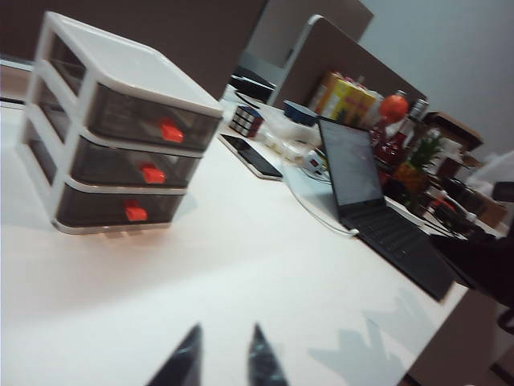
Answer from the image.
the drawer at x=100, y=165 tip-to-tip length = 0.12 metres
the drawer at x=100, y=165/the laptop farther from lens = the laptop
